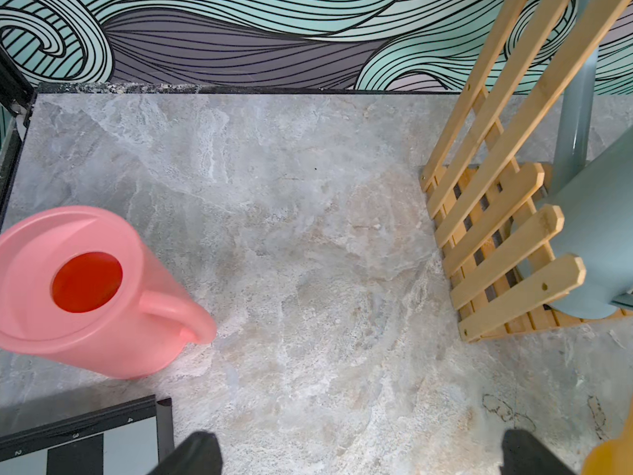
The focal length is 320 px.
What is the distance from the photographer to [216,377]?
0.31 m

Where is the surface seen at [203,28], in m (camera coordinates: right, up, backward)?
(-0.136, 0.242, -0.447)

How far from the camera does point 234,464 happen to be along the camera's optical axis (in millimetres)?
275

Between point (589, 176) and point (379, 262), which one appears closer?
point (589, 176)

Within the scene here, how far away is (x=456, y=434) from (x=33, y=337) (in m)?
0.33

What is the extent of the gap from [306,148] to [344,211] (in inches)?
3.96

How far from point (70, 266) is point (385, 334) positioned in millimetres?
260

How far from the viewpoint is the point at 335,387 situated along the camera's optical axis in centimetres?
30.3

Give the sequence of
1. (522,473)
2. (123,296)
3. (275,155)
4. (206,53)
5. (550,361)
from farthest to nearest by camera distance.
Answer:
(206,53)
(275,155)
(550,361)
(123,296)
(522,473)

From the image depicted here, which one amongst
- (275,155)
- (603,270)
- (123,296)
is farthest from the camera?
(275,155)

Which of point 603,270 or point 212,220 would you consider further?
point 212,220

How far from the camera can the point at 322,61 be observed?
48.5 centimetres

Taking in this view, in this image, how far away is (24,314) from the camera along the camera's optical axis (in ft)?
0.70

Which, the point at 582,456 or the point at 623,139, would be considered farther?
the point at 582,456

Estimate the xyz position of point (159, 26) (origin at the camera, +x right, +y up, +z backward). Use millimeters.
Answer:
(-185, 238, -443)

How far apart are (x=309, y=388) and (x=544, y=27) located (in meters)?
0.33

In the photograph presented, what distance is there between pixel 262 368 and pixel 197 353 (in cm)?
6.2

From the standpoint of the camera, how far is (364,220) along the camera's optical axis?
1.284 feet

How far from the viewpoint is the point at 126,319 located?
0.22 meters

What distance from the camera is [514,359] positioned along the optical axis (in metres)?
0.32

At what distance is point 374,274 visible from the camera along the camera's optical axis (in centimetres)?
35.9

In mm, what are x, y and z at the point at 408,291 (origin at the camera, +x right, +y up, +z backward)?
(104, -58, -350)

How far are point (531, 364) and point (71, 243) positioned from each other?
1.374ft
